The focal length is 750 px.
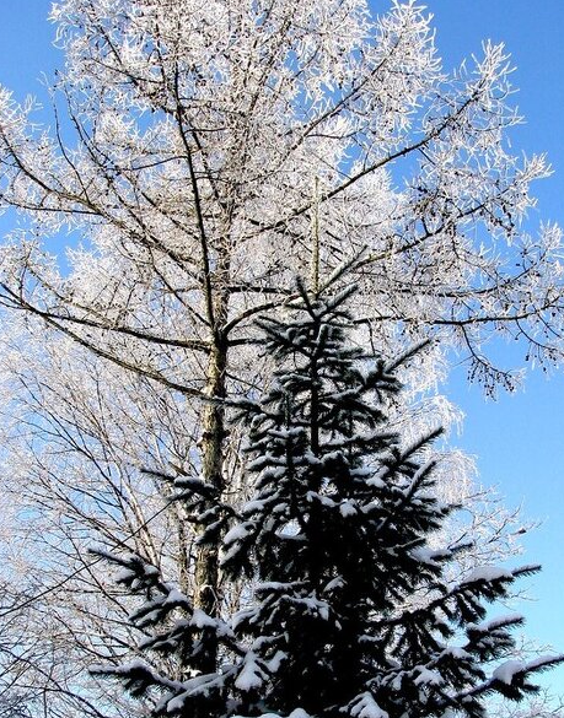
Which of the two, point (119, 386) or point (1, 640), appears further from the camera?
point (119, 386)

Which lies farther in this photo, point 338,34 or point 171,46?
point 338,34

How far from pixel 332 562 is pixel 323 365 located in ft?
3.35

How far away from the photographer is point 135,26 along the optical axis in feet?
17.9

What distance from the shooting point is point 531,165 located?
247 inches

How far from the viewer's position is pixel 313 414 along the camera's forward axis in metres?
4.08

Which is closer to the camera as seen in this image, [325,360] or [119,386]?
[325,360]

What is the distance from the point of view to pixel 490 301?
21.8 feet

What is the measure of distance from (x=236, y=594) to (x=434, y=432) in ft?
10.5

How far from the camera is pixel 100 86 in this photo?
602 cm

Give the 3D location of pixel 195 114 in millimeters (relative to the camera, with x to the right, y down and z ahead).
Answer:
(-671, -1909, 5844)

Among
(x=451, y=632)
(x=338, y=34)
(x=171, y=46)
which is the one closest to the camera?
(x=451, y=632)

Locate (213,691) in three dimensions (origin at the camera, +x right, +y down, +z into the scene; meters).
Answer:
(-0.31, 1.48, 3.38)

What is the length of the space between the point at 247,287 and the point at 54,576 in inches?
118

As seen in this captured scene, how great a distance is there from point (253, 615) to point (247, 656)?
303mm

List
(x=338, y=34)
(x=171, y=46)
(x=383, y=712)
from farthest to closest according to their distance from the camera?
1. (x=338, y=34)
2. (x=171, y=46)
3. (x=383, y=712)

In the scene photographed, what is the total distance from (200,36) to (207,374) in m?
2.68

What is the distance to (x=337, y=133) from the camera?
6.92 meters

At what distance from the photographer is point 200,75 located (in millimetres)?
5711

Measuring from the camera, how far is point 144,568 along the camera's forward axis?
3.41 metres

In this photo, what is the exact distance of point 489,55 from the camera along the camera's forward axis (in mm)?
6124

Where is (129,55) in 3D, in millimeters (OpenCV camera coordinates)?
(-1200, -2391, 5887)

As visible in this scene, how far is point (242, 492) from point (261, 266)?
82.3 inches
